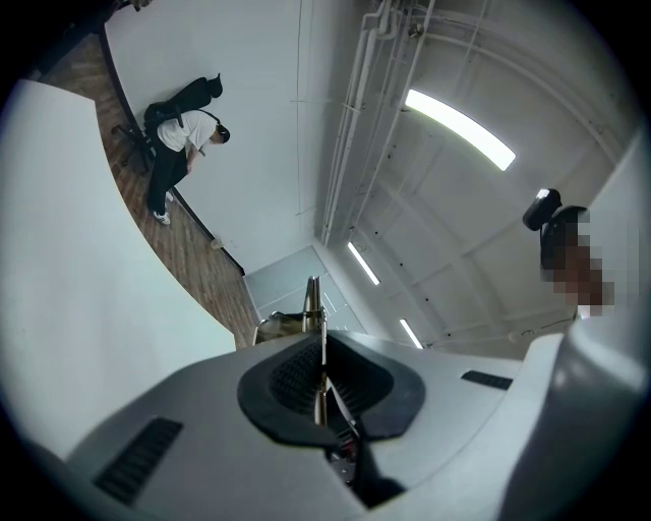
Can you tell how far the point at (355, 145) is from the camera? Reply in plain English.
Measured from the camera, the point at (355, 145) is 2.5 m away.
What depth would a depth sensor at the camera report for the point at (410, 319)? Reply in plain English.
The point at (410, 319) has a depth from the camera of 3.8 m.
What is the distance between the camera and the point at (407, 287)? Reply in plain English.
The point at (407, 287) appears at a camera distance of 3.5 m.
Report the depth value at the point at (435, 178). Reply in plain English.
In camera coordinates, the point at (435, 178) has a depth of 2.1 m.
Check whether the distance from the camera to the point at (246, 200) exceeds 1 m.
yes
